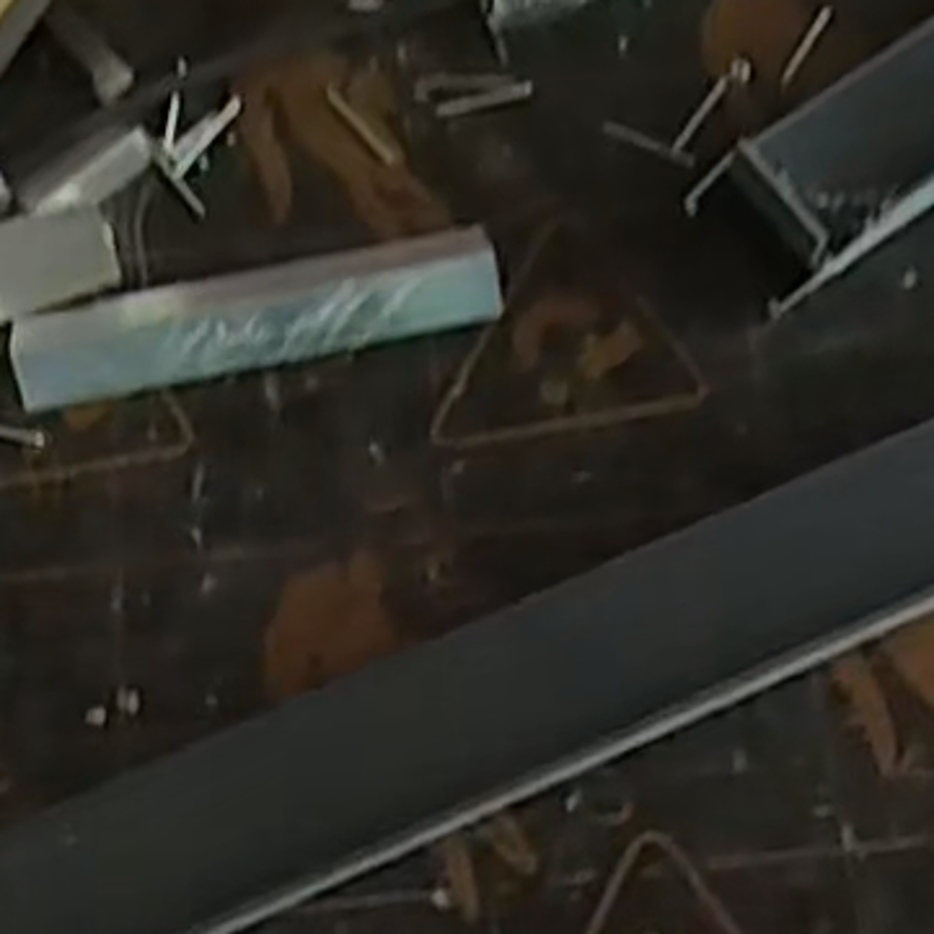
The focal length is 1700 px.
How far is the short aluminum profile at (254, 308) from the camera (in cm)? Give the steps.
Edges: (11, 367), (498, 271)
Real size ≈ 16.2 cm
Size in the image = √((498 - 11)² + (367 - 271)²) = 496 px
Depth = focal length × real size / size in the image = 1700 × 16.2 / 496 = 55.5 cm
